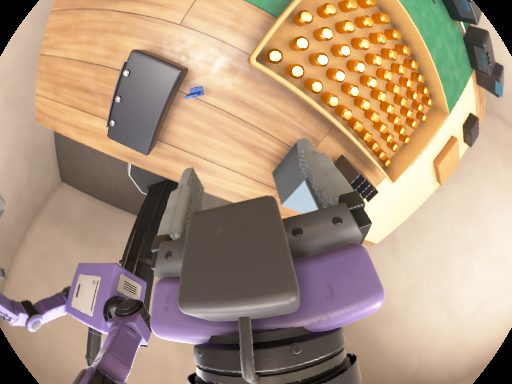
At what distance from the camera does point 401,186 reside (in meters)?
0.606

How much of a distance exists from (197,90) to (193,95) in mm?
55

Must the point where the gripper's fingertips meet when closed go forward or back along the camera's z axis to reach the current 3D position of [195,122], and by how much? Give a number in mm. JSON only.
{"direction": "forward", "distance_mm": 217}

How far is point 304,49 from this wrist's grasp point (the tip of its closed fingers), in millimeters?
277

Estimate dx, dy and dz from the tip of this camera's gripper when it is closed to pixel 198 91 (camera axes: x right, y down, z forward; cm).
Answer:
(-10.9, -18.1, 14.7)

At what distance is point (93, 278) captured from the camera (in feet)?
1.188

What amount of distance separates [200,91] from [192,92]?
1.28 inches

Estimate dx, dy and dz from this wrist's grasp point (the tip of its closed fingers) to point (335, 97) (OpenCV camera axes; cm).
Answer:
(17.8, -17.8, 15.3)

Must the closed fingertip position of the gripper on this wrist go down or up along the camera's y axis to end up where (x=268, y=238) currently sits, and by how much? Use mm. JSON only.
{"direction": "down", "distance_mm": 37}

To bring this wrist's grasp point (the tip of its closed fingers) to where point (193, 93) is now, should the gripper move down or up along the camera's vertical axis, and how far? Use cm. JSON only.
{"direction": "up", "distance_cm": 17.0}

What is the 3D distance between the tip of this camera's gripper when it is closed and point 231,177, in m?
0.343

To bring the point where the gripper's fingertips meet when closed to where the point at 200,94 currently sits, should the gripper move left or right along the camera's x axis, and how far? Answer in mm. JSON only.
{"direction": "left", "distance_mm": 113}

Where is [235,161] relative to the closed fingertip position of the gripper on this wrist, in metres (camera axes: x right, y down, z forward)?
(-0.047, -0.057, 0.303)

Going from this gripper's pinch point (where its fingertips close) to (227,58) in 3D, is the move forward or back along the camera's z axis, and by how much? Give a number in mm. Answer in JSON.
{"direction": "forward", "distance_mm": 128}

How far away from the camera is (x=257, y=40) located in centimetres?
26.3

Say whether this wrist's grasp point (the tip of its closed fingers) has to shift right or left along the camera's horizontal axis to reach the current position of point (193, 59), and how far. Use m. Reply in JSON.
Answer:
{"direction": "left", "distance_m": 0.122}

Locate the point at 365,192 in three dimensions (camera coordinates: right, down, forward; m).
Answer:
(0.338, 0.002, 0.466)

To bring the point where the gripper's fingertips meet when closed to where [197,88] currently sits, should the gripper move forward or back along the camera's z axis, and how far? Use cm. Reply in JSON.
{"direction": "forward", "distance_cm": 16.0}

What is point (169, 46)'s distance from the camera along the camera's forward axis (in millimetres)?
242
